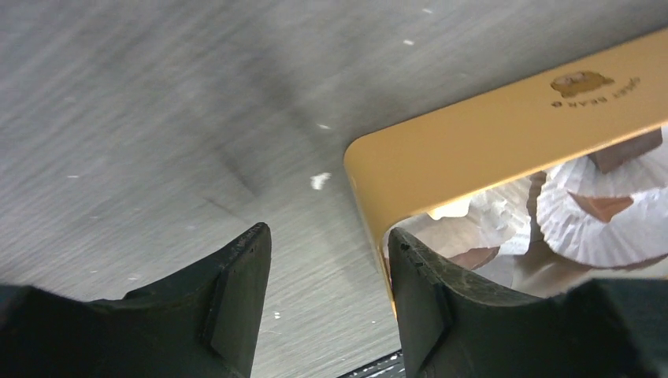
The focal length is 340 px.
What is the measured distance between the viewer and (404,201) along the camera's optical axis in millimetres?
113

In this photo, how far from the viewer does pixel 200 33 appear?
0.110 metres

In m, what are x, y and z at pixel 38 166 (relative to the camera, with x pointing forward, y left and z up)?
(0.126, 0.111, 0.009)

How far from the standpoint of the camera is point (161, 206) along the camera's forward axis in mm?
148

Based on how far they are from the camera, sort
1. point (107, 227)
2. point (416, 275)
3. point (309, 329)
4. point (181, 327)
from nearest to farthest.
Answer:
point (181, 327) < point (416, 275) < point (107, 227) < point (309, 329)

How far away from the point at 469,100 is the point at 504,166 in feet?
0.140

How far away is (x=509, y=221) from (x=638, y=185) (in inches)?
1.89

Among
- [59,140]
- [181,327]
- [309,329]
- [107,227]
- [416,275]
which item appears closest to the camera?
[181,327]

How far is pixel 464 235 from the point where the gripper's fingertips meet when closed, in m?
0.063

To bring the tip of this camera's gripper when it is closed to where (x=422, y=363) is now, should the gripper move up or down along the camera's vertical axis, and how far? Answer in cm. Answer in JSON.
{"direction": "down", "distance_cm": 2.9}

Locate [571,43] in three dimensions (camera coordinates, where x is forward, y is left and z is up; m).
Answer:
(0.138, -0.097, 0.060)

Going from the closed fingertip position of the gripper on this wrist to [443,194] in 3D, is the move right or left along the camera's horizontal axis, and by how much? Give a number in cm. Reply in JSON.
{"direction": "right", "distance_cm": 3.8}

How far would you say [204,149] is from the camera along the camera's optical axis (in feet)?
0.444

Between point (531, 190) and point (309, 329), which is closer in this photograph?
point (531, 190)

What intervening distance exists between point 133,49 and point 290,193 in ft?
0.265

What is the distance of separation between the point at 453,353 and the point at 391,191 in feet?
0.192

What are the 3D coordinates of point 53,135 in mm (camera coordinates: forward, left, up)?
(120, 100, 20)

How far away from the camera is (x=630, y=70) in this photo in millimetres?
127

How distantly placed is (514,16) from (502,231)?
3.56 inches

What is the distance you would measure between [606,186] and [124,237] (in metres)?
0.210

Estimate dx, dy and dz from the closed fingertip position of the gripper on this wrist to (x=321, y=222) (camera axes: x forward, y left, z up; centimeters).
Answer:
(2.3, 0.4, 0.2)

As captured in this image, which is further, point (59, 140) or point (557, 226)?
point (557, 226)

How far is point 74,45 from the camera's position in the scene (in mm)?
105

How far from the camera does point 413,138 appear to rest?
135 millimetres

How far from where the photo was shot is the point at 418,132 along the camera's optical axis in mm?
137

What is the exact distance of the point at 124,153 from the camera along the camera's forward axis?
130mm

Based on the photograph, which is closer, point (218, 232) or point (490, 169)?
point (490, 169)
